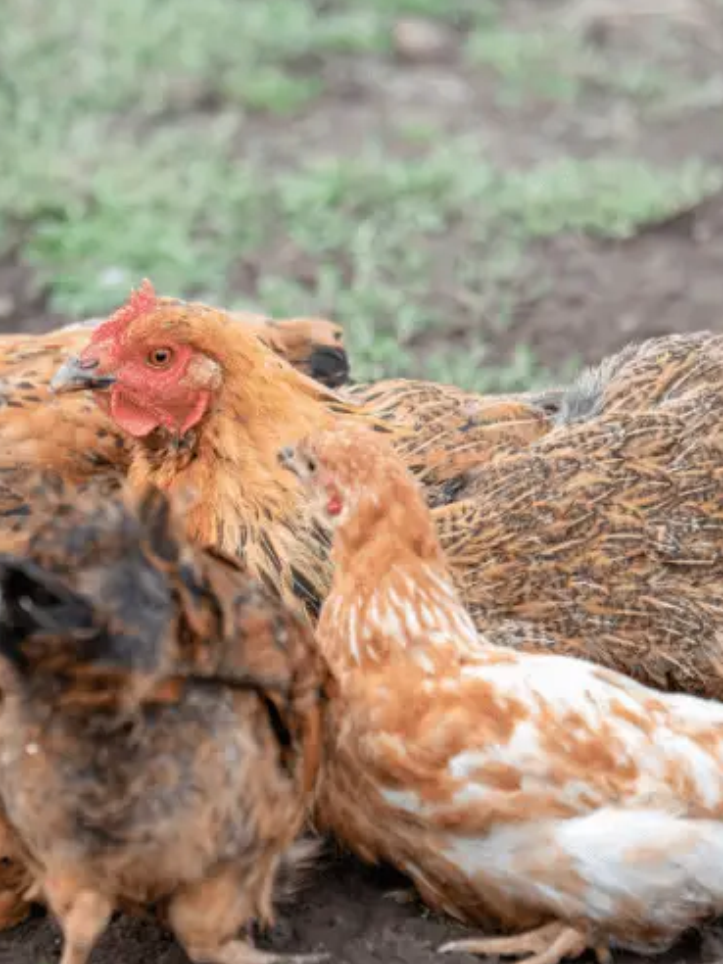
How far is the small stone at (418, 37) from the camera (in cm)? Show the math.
Edges: (391, 41), (455, 41)
Physical size ≈ 29.0 cm
Size in pixels = 455 - 391 = 64 px
Focal length ≈ 1950 px
Distance = focal length × physical size / size in pixels = 1950 × 29.0 / 64 = 883.6 cm
